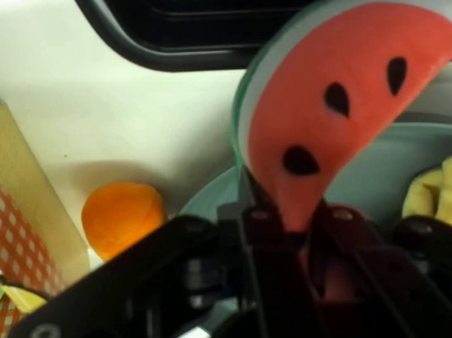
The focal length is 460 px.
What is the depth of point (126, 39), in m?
0.204
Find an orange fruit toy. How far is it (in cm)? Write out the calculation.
Position in the image: (121, 213)
Edges: (86, 235), (155, 189)
Apparent size = √((155 − 86)² + (235 − 189)²) = 83 px
Real size ≈ 5.1 cm
Distance from the camera = focal length × real size / apparent size = 460 × 5.1 / 83 = 28.3 cm
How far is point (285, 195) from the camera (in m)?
0.137
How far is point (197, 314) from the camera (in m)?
0.122
